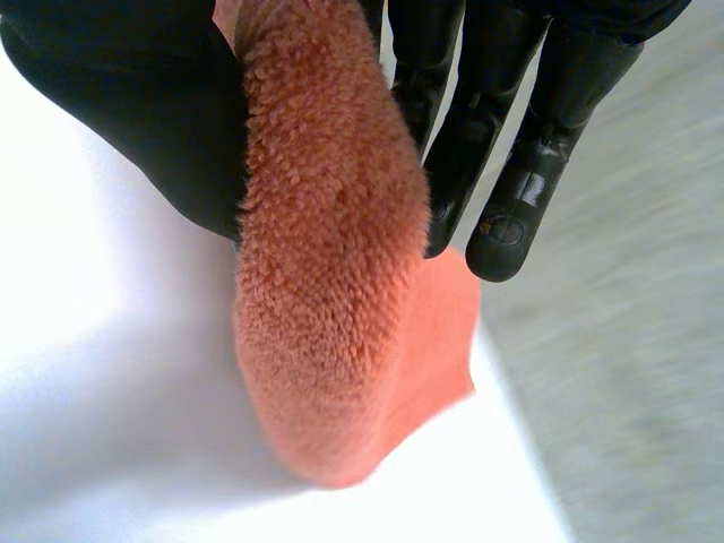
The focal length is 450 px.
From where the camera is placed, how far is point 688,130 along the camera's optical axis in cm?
50.9

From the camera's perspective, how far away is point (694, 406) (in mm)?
504

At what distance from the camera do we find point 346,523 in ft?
1.05

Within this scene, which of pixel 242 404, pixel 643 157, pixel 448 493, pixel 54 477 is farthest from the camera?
pixel 643 157

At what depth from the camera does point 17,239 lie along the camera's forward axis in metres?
0.24

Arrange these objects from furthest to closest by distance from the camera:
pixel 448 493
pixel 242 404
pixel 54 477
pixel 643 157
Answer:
pixel 643 157 > pixel 448 493 > pixel 242 404 > pixel 54 477

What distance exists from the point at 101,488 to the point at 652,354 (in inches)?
22.44

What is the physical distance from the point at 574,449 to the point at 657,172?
363 millimetres

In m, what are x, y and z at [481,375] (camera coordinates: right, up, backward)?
(0.167, -0.145, -0.603)

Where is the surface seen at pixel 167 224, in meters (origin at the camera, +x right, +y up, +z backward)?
(-0.135, 0.031, -0.316)

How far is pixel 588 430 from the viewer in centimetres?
56.8

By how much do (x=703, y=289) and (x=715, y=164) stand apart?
14.0 centimetres

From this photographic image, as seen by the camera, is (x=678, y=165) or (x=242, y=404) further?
(x=678, y=165)

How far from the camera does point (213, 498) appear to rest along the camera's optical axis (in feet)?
0.85

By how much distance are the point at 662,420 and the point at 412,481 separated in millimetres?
336

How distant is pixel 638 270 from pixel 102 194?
22.35 inches

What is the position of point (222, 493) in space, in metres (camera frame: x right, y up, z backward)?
(-0.081, -0.134, -0.263)

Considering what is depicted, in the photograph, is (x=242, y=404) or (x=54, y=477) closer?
(x=54, y=477)

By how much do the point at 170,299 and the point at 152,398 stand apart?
66 mm

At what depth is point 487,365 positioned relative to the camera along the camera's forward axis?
63.2 cm

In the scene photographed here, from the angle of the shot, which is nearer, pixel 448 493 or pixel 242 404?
pixel 242 404

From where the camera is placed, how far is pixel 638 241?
0.54 meters

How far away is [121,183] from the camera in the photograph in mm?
302
